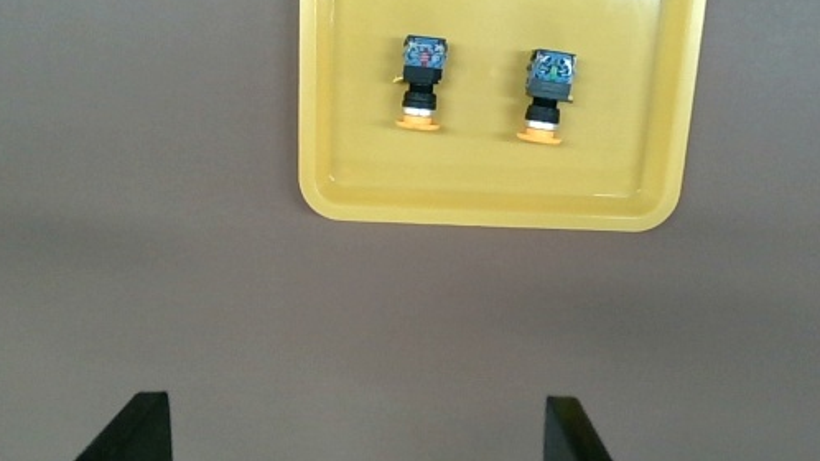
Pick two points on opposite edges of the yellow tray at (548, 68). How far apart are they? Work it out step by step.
Real span: about 33.4 cm
Opposite edges: (299, 58), (696, 74)
Span in the image = sqrt((696 - 299)^2 + (74 - 58)^2) = 397 px
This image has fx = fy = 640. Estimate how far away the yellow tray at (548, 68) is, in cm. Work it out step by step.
Distance from the camera = focal length * real span / span in the image = 640 * 33.4 / 397 = 53.8 cm
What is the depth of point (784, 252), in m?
0.593
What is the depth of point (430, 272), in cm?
59.8
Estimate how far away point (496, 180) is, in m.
0.582
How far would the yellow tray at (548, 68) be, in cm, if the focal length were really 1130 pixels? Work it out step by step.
Distance from the camera = focal length * real span / span in the image = 1130 * 33.4 / 397 = 95.1 cm
